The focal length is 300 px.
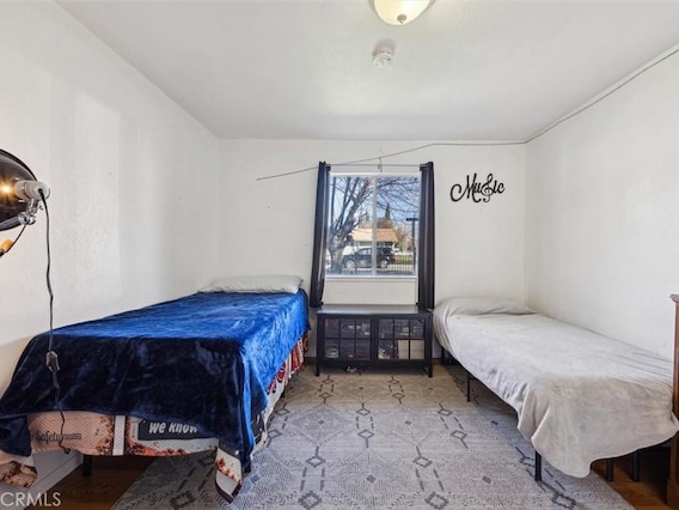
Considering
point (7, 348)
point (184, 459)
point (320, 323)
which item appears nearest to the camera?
point (7, 348)

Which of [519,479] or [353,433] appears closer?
[519,479]

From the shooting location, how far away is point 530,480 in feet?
5.18

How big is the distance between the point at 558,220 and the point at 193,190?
355cm

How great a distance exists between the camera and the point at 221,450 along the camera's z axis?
4.42 ft

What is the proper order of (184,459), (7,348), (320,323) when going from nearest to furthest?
(7,348), (184,459), (320,323)

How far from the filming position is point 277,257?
350 cm

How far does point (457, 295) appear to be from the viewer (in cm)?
340

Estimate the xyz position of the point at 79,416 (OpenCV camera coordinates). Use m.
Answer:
(-1.20, 0.75, 1.44)

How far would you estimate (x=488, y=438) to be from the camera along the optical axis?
1947 mm

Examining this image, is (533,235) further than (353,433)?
Yes

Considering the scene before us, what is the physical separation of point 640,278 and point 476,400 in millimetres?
1463

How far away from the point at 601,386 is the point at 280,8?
2499 mm

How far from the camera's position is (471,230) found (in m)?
3.42

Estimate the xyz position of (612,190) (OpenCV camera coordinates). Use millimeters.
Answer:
(2068, -481, 2207)

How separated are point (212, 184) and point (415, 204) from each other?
7.60ft

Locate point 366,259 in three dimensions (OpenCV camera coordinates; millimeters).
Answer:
(327, 53, 3569)

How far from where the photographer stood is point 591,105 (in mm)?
2409

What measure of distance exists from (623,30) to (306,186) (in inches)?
108

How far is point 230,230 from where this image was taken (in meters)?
3.53

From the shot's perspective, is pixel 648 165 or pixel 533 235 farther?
pixel 533 235

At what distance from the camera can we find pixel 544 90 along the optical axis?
2.28 meters

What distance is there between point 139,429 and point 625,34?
3.29m
